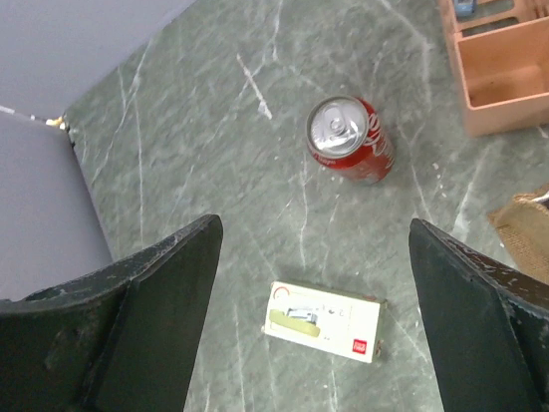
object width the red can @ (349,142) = 6 centimetres
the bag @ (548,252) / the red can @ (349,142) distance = 17 centimetres
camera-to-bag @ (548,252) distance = 27 centimetres
